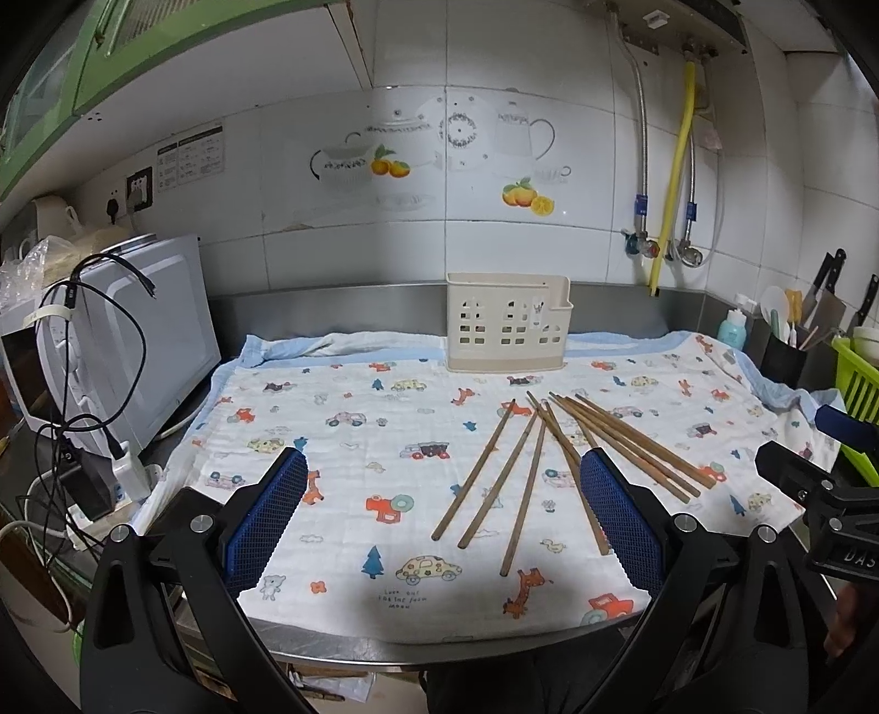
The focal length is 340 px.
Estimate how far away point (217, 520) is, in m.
0.064
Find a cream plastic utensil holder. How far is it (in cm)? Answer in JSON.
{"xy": [508, 321], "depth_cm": 49.0}
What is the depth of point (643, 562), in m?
0.062
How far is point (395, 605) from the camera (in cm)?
20.3
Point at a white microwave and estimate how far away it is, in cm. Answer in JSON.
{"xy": [172, 380], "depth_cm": 38.5}
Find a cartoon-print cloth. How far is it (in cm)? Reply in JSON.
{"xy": [391, 435], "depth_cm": 39.1}
